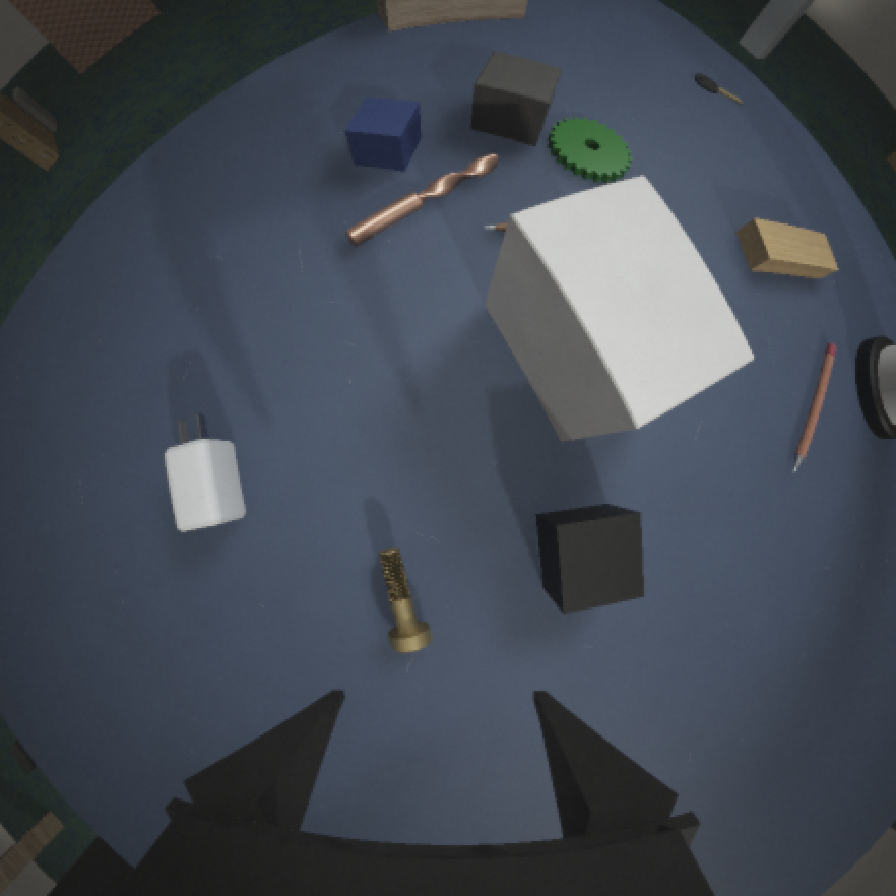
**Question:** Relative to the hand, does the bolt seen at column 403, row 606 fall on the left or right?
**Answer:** From what I can see, left.

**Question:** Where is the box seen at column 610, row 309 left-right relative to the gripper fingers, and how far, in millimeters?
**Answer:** Roughly 59 millimeters right for the box seen at column 610, row 309.

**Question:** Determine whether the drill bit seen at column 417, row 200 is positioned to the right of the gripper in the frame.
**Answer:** no

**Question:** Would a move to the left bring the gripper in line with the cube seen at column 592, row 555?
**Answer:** no

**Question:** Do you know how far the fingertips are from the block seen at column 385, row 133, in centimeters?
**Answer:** approx 28.4 centimeters

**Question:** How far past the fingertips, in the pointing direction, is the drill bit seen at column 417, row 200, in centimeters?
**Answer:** Approximately 6.8 centimeters.

